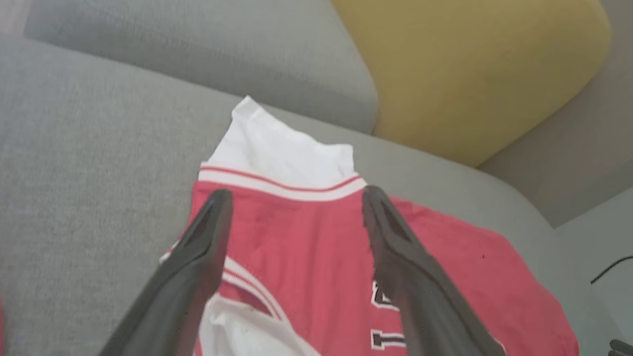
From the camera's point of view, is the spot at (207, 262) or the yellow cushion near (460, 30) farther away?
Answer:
the yellow cushion near (460, 30)
